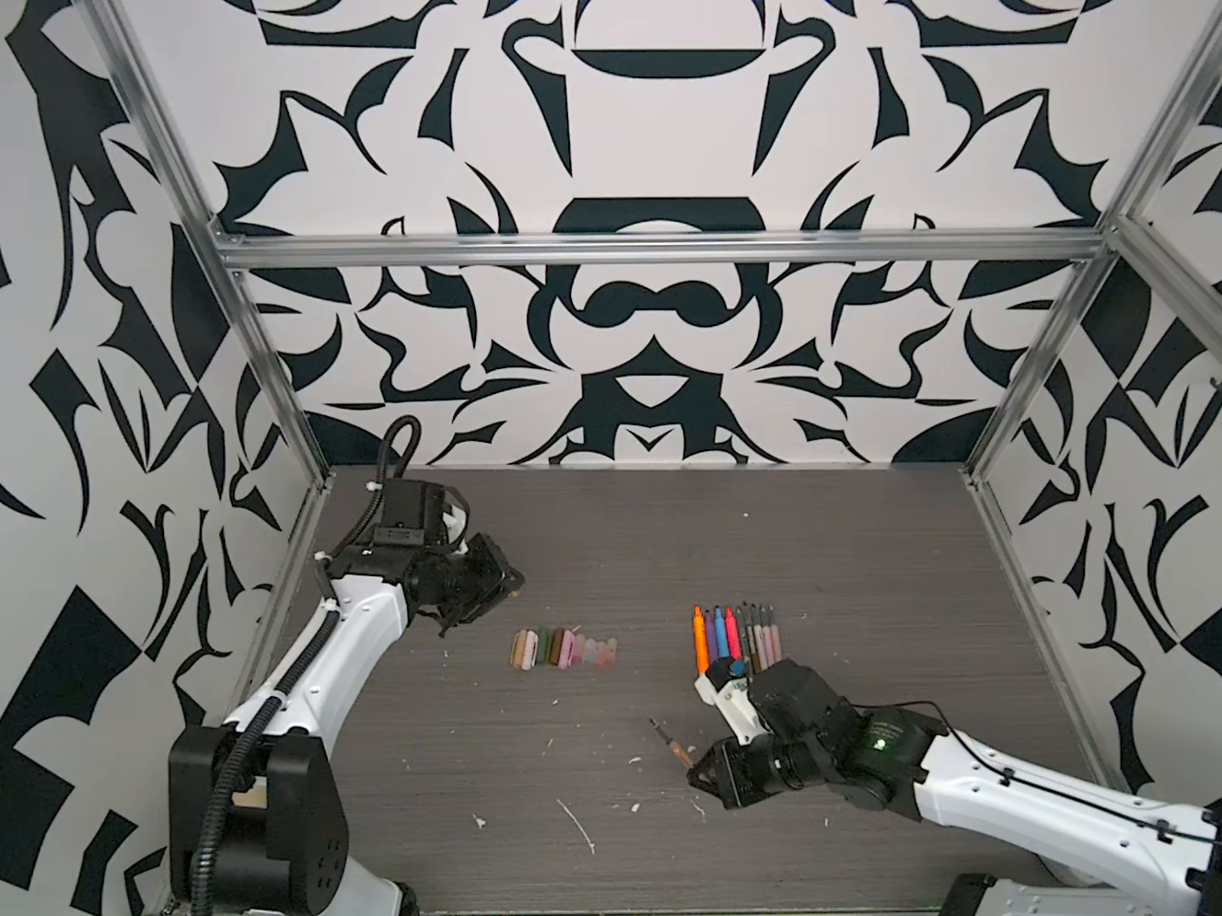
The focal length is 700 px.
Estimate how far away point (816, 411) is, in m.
1.191
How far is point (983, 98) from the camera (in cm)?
82.6
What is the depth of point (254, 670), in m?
1.038
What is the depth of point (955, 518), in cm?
120.9
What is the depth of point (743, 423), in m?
1.220
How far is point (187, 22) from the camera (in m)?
0.779
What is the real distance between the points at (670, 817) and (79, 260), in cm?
90.0
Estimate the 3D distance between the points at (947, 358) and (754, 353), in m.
0.310
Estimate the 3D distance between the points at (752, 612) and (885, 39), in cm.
71.9
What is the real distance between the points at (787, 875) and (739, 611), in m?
0.361
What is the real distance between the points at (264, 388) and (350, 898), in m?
0.828
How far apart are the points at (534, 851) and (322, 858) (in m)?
0.410
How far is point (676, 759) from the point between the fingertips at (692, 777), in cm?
2.6
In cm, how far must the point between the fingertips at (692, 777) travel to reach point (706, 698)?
10.4
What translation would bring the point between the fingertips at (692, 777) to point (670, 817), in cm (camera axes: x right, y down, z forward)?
-1.8, 7.6, 7.6
